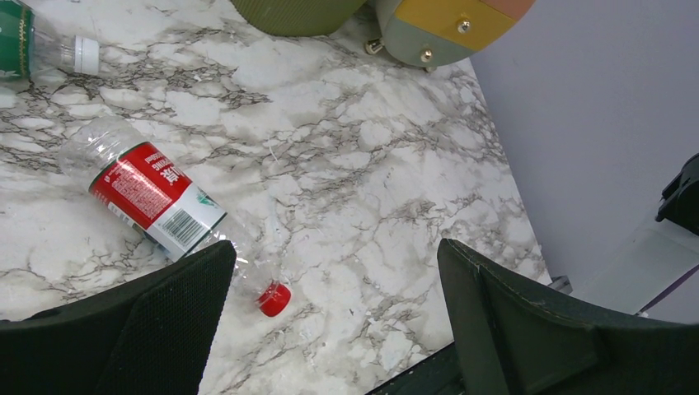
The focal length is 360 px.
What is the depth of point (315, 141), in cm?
48.4
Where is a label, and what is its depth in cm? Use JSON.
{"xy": [142, 187], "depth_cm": 28.3}
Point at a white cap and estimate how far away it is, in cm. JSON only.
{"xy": [86, 45], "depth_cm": 30.5}
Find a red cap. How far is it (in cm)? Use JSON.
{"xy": [273, 300], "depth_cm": 33.8}
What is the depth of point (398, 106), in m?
0.619
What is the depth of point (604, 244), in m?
0.709
